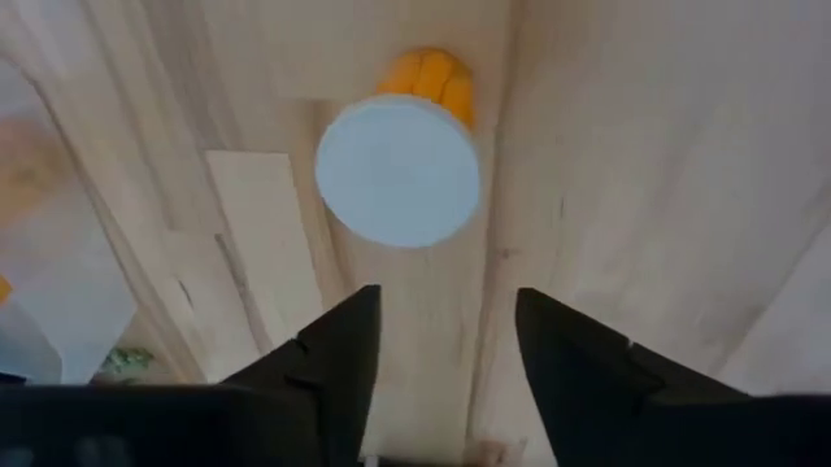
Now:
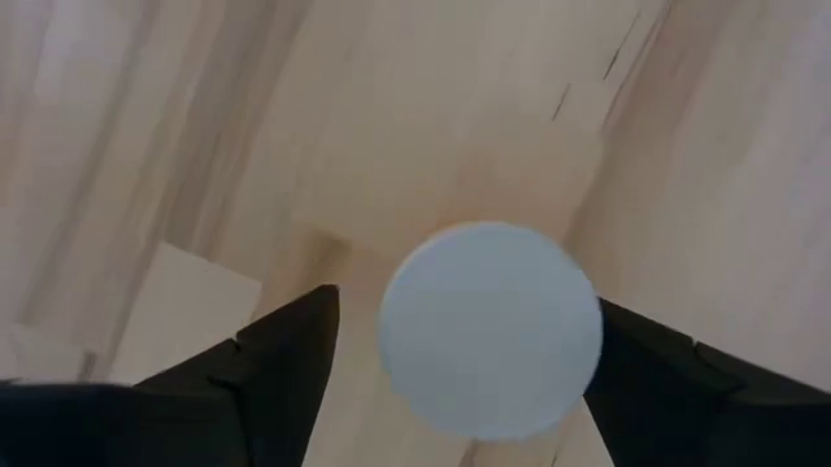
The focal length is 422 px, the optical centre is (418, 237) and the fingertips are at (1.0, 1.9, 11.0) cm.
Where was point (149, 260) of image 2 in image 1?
[208, 165]
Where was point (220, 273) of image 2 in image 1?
[257, 158]
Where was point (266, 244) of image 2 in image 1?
[272, 124]
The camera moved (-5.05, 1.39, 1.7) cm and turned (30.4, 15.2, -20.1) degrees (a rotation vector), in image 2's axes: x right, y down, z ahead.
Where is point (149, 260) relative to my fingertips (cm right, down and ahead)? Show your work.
In image 1: (208, 165)
Lens distortion: small
Corrected for the turn = (208, 165) rotated by (-30.4, -15.2, 20.1) degrees = (47, 293)
Shift in x = 47 − 149 = -102 px
Pixels from centre = 47 − 418 = -371 px
Depth = (focal length × move right − pixels from centre × move ahead) ÷ shift = (422 × (-5.05) − (-371) × 1.7) ÷ (-102) = (-2131.1 − (-630.7)) ÷ (-102) = -1500.4 ÷ (-102) = 14.7 cm
Right of the camera = (x − centre x) × depth ÷ focal length = (149 − 418) × 14.7 ÷ 422 = -9.4 cm
Down from the camera = (y − centre y) × depth ÷ focal length = (260 − 237) × 14.7 ÷ 422 = 0.8 cm
Offset = (right, down, depth) − fingertips = (-9.4, 0.8, 14.7) − (1.0, 1.9, 11.0) = (-10.4, -1.1, 3.7) cm
Between the fingers? no
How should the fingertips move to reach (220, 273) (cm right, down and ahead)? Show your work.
In image 1: (257, 158)
Lens distortion: small
Corrected for the turn = (257, 158) rotated by (-30.4, -15.2, 20.1) degrees = (112, 307)
Shift in x = 112 − 220 = -108 px
Pixels from centre = 112 − 418 = -306 px
Depth = (focal length × move right − pixels from centre × move ahead) ÷ shift = (422 × (-5.05) − (-306) × 1.7) ÷ (-108) = (-2131.1 − (-520.2)) ÷ (-108) = -1610.9 ÷ (-108) = 14.9 cm
Right of the camera = (x − centre x) × depth ÷ focal length = (220 − 418) × 14.9 ÷ 422 = -7.0 cm
Down from the camera = (y − centre y) × depth ÷ focal length = (273 − 237) × 14.9 ÷ 422 = 1.3 cm
Offset = (right, down, depth) − fingertips = (-7.0, 1.3, 14.9) − (1.0, 1.9, 11.0) = (-8.0, -0.6, 3.9) cm
Between the fingers? no
